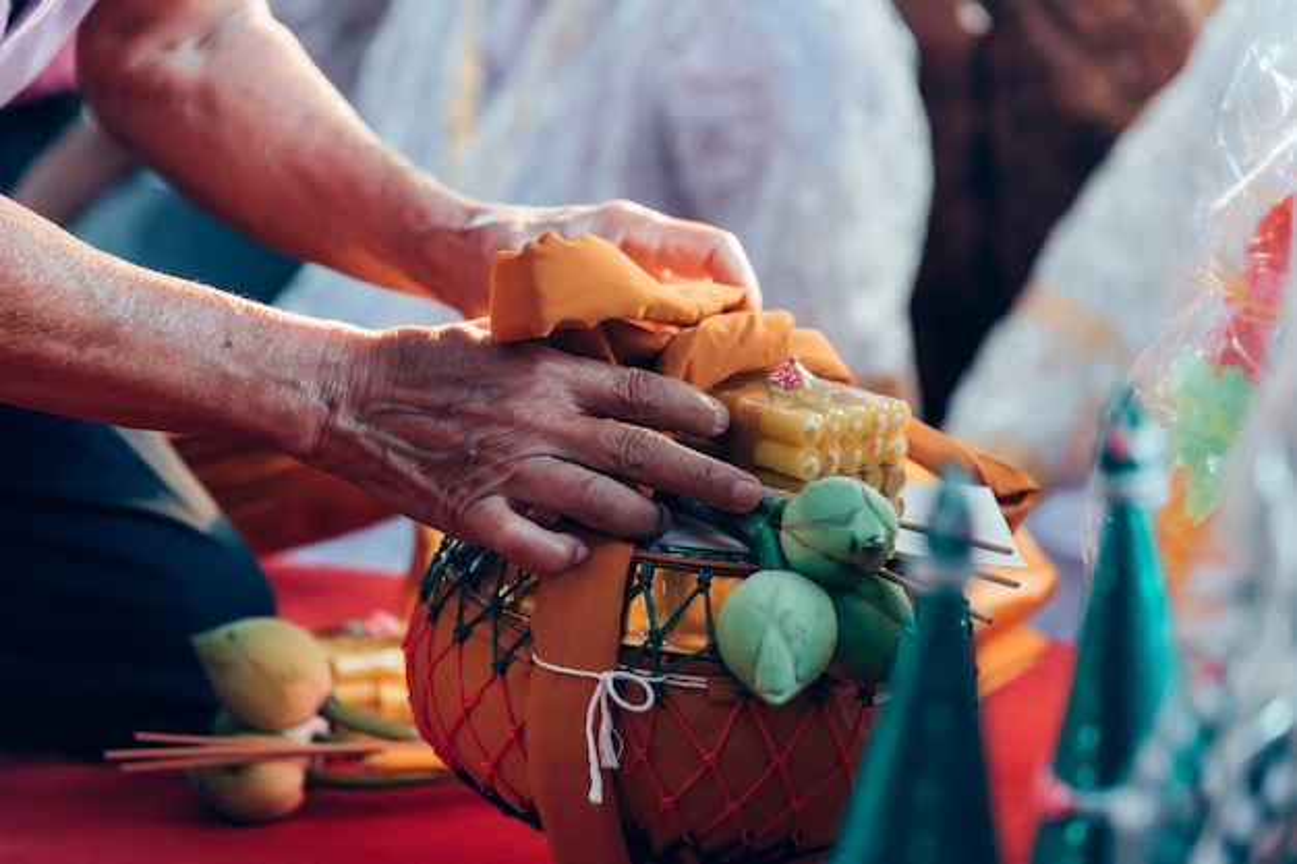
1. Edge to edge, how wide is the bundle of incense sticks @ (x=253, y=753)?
1.3 centimeters
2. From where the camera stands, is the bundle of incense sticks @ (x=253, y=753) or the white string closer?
the white string
